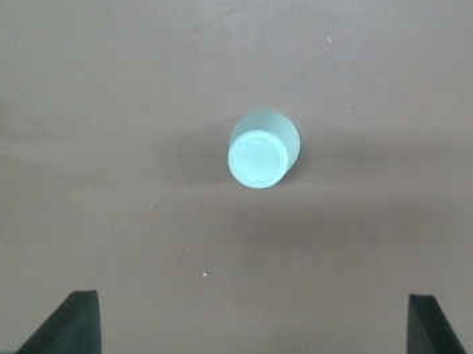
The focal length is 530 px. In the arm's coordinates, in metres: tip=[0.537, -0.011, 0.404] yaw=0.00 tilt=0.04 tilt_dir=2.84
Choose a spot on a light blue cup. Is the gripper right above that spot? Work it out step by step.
Light blue cup: pixel (265, 138)
Where the gripper would land: (293, 137)
Error right in the picture ≈ -0.024 m
Error up in the picture ≈ 0.006 m
Picture right, in the arm's axes = (cos(yaw), sin(yaw)) = (cos(0.00), sin(0.00)) = (1.000, 0.000)
Picture up, in the arm's axes = (-sin(yaw), cos(yaw)) = (0.000, 1.000)
Move = error right * picture right + error up * picture up = -0.024 * (1.000, 0.000) + 0.006 * (0.000, 1.000) = (-0.024, 0.006) m
Goal = tip + move = (0.537, -0.011) + (-0.024, 0.006) = (0.513, -0.005) m
Length of the move = sqrt((-0.024)^2 + 0.006^2) = 0.025 m
Lined up (within 0.02 m)? 0.025 >= 0.02, so no
